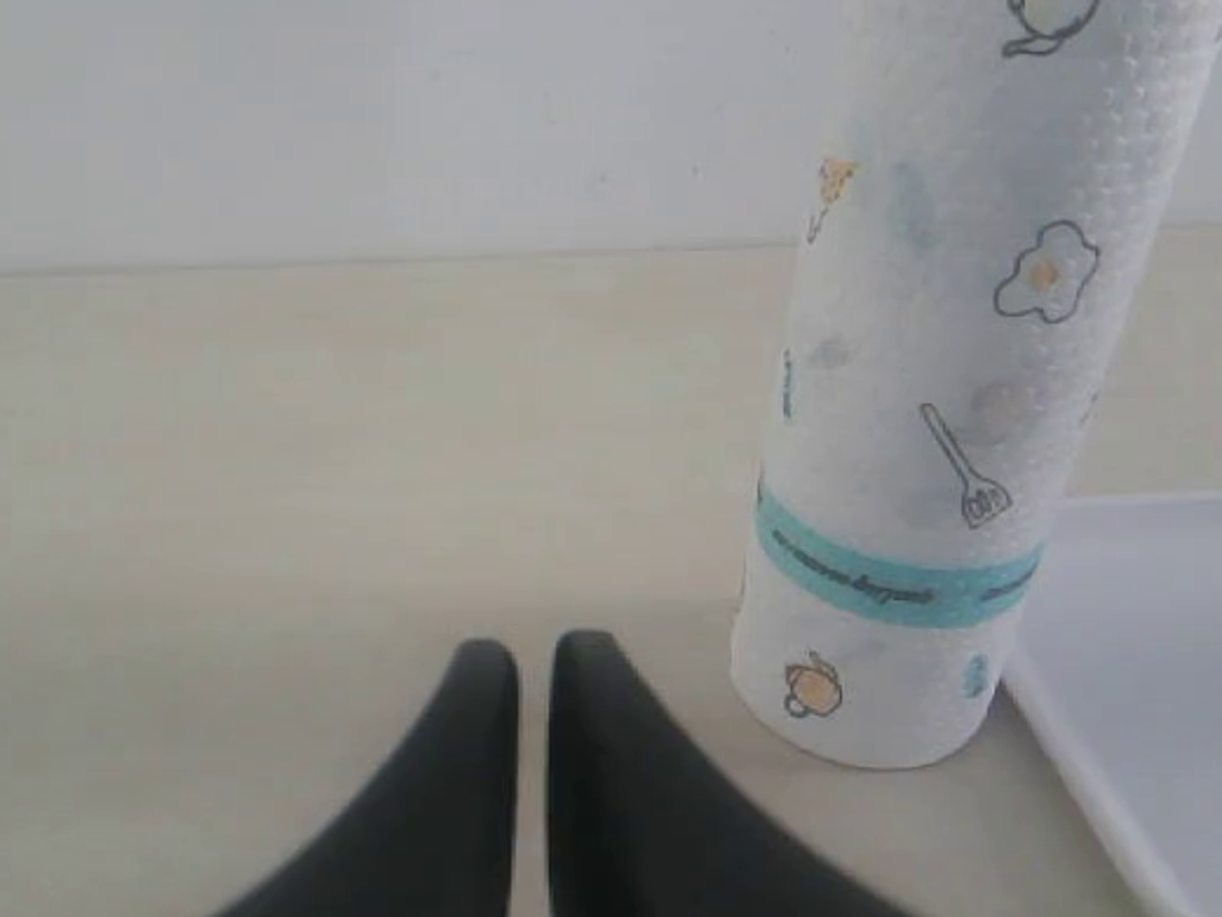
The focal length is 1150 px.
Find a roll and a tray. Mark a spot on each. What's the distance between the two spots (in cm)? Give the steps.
Roll: pixel (951, 423), depth: about 27.4 cm
Tray: pixel (1171, 728), depth: about 34.8 cm
Gap in the image plane: about 12.7 cm
Depth gap = 34.8 - 27.4 = 7.4 cm
Straight-line distance = sqrt(gap in the image plane^2 + depth gap^2) = sqrt(12.7^2 + 7.4^2) = 14.7 cm
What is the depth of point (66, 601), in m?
0.410
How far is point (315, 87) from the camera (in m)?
0.599
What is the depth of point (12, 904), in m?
0.307
